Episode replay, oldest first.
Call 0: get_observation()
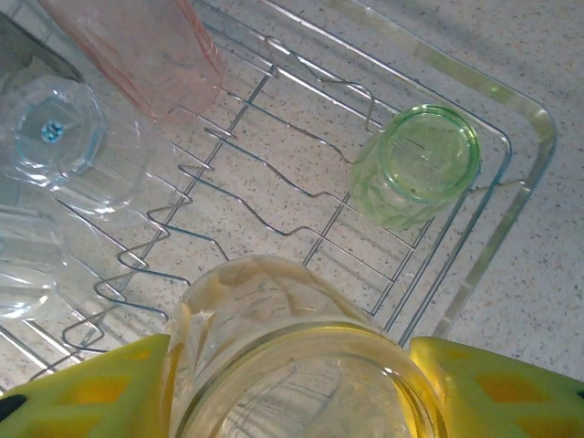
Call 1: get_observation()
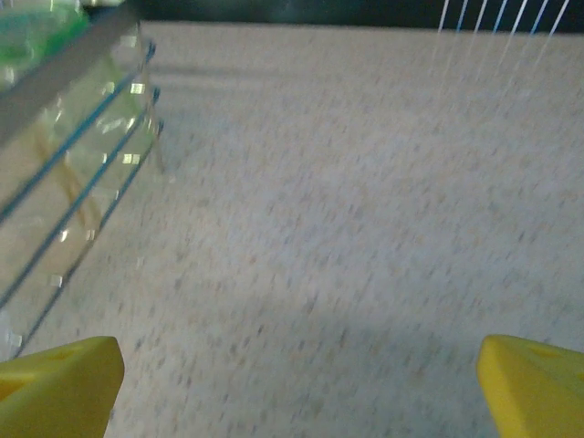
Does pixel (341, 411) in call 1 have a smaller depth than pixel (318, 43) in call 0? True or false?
true
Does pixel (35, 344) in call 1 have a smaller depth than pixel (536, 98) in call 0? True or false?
true
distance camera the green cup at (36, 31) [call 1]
approx. 6.5 inches
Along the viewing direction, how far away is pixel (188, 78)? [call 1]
approx. 13.6 inches
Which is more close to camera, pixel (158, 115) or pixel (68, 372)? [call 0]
pixel (68, 372)
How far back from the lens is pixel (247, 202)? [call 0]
approx. 12.0 inches
